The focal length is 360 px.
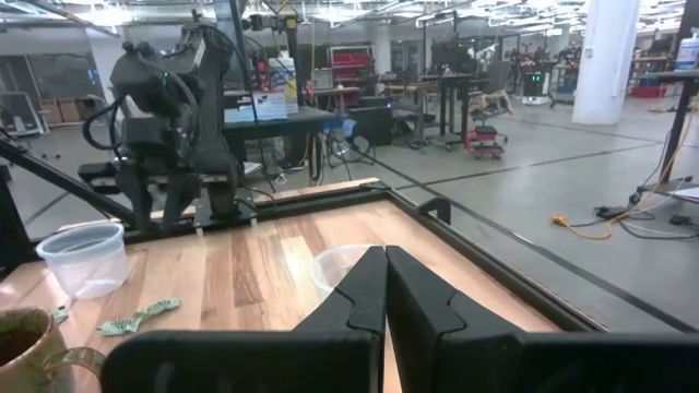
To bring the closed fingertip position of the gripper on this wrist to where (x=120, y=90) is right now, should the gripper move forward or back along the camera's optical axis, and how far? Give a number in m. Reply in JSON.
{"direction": "forward", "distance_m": 0.323}

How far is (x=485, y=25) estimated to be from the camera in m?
5.042

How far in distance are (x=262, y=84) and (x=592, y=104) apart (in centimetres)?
486.7

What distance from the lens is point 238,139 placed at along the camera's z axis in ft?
4.067

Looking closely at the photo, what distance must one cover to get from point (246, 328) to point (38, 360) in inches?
8.20

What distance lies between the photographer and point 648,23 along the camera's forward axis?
4.743 m

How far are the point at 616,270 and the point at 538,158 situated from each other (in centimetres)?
235.8

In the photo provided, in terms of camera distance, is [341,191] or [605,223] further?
[605,223]

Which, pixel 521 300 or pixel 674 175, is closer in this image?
pixel 521 300

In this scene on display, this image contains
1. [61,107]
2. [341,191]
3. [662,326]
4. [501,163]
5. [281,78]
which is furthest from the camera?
[61,107]

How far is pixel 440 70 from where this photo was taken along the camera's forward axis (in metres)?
4.737

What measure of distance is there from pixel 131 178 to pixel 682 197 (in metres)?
3.623

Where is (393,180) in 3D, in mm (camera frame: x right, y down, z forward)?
(436, -175, 3640)

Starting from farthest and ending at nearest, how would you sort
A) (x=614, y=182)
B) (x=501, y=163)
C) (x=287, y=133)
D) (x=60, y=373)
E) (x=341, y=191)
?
(x=501, y=163)
(x=614, y=182)
(x=287, y=133)
(x=341, y=191)
(x=60, y=373)

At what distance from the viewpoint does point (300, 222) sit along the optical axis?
0.743 metres

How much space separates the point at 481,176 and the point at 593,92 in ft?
7.623

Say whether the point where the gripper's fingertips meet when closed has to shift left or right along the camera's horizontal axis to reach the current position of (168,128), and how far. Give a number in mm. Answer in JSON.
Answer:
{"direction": "left", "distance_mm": 233}

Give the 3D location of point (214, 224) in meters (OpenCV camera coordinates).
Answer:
(-0.274, 0.053, 0.710)

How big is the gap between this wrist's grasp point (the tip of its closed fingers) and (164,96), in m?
0.452

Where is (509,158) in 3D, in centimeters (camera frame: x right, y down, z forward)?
(186.6, -45.9, 416.7)

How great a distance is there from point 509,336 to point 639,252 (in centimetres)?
280.9

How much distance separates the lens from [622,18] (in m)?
4.175

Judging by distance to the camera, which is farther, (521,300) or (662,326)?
(662,326)

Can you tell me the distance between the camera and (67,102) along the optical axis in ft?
14.742

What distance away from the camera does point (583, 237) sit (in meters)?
2.405

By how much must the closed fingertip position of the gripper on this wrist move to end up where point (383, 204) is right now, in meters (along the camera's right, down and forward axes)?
(0.064, -0.003, 0.703)

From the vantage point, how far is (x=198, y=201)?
2.628 ft
